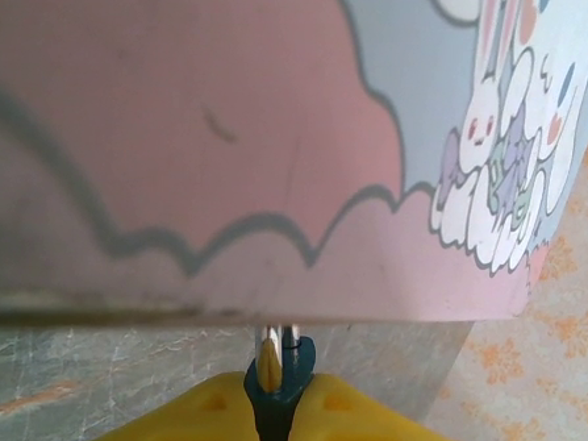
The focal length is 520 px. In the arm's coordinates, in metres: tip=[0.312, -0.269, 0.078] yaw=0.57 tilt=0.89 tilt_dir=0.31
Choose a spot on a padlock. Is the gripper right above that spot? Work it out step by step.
Padlock: pixel (295, 362)
Where the gripper would land: (72, 255)
Gap right in the picture ≈ 0.002 m
Gap up in the picture ≈ 0.014 m, after correcting for the viewing angle (in raw pixels, the point is below the landing spot)
Picture right, in the arm's axes = (cos(yaw), sin(yaw)) = (cos(0.57), sin(0.57)) = (0.842, 0.540)
Picture up, in the arm's axes = (-sin(yaw), cos(yaw)) = (-0.540, 0.842)
Move = gap right * picture right + gap up * picture up = 0.002 * (0.842, 0.540) + 0.014 * (-0.540, 0.842) = (-0.006, 0.013) m
Goal = tip + move = (0.312, -0.269) + (-0.006, 0.013) = (0.306, -0.256) m
Length of the move = sqrt((-0.006)^2 + 0.013^2) = 0.014 m
Lined up (within 0.02 m)? 0.014 < 0.02, so yes
